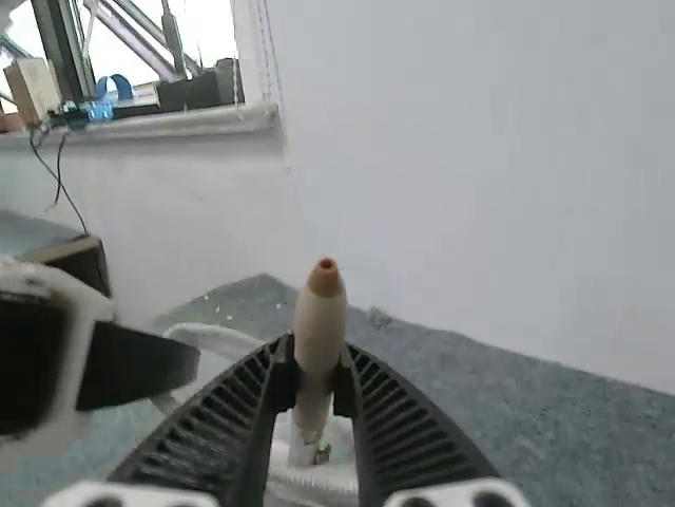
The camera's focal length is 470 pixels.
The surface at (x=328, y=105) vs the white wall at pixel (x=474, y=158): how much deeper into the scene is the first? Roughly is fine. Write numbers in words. Ten centimetres
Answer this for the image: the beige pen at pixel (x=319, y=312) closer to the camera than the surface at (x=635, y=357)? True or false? True
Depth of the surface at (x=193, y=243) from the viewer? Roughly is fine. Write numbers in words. Ninety centimetres
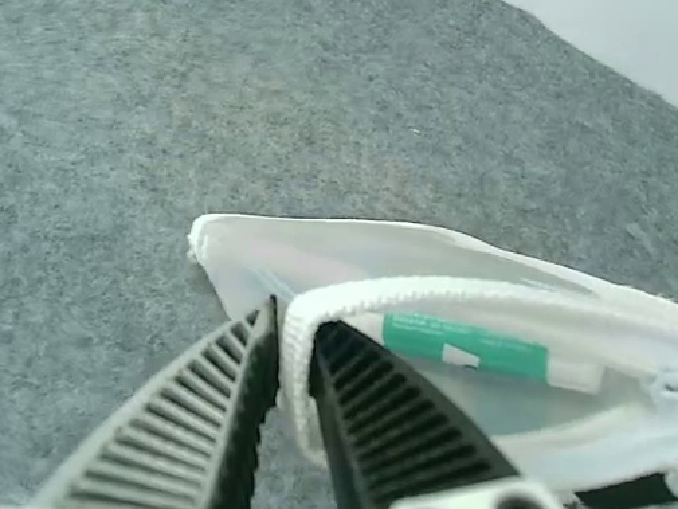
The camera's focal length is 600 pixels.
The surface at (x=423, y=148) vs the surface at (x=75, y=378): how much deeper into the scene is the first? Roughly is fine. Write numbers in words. Eleven centimetres
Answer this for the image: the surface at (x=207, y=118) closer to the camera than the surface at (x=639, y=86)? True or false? True
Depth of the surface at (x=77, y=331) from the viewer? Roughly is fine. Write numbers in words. Twenty-eight centimetres
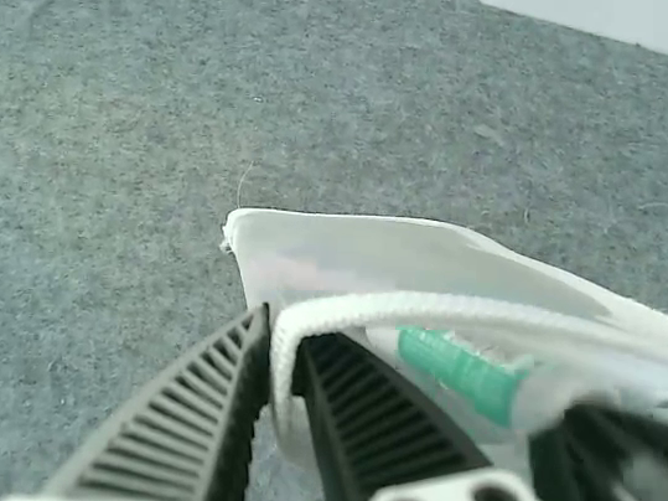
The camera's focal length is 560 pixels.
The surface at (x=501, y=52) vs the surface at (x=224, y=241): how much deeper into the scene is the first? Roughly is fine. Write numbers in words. Seven centimetres
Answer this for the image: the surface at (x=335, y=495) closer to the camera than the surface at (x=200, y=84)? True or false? True
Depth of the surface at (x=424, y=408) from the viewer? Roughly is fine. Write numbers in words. Ten centimetres
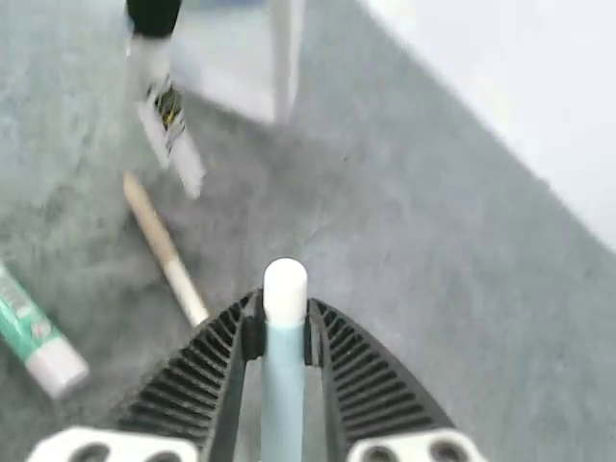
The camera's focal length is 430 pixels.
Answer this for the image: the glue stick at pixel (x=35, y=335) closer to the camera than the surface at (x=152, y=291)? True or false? True
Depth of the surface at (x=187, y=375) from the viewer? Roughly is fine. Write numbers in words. Nine centimetres
